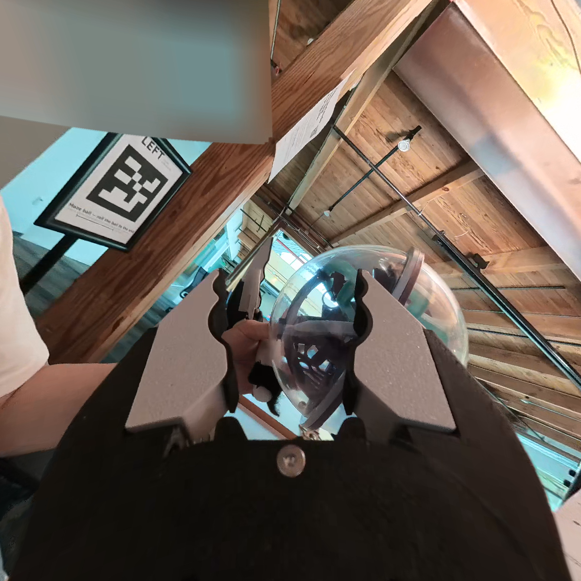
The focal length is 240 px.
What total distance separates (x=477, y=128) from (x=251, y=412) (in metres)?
2.326

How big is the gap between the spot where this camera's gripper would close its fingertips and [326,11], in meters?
3.150

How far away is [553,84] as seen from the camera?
1264mm

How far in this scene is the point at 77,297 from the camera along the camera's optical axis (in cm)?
72.0

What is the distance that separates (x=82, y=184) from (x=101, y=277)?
328 millimetres

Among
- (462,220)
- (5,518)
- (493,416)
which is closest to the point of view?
(493,416)

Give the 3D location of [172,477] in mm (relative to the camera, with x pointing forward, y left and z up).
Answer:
(47, 23, -36)

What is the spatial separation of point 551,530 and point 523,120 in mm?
2069

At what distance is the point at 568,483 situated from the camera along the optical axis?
4.105 m

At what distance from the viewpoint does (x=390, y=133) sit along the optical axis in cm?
270.6

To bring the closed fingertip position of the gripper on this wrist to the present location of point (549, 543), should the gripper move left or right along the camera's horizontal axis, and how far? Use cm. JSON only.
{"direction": "right", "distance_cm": 4.5}

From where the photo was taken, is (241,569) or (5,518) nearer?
(241,569)

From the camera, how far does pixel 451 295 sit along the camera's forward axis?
16.8 centimetres

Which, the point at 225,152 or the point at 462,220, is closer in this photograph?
the point at 225,152

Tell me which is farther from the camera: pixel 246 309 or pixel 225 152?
pixel 225 152

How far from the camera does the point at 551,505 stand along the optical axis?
14.488ft

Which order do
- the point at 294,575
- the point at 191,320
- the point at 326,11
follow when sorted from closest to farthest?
the point at 294,575
the point at 191,320
the point at 326,11

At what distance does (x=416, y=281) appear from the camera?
6.35 inches

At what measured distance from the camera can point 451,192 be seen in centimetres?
277.4

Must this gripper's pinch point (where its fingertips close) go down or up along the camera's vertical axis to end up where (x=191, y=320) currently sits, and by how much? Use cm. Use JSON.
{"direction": "down", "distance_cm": 2.6}

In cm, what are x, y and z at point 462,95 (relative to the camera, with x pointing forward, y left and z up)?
(126.7, -89.3, 101.4)

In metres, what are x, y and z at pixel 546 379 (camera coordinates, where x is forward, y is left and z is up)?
(4.511, -4.729, -1.638)

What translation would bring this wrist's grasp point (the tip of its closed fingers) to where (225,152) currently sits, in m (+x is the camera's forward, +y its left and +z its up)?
(0.667, 0.217, 0.448)

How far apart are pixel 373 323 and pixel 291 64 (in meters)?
1.137

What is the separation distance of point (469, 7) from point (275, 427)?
9.372ft

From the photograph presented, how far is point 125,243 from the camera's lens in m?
0.685

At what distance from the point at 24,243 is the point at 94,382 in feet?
11.964
